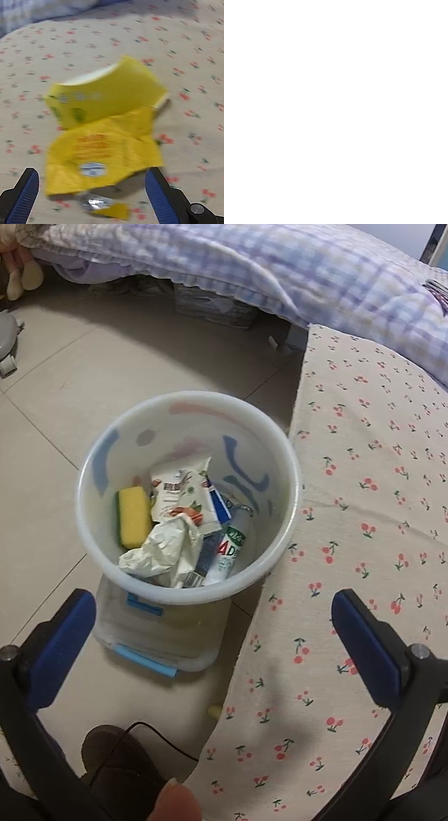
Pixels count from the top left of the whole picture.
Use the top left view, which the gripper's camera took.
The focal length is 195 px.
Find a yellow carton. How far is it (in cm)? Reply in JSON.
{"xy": [107, 92], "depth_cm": 17.4}
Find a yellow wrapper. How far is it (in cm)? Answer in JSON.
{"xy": [101, 151], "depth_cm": 17.9}
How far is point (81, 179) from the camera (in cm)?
18.1
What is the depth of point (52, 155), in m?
0.203
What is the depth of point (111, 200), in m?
0.183
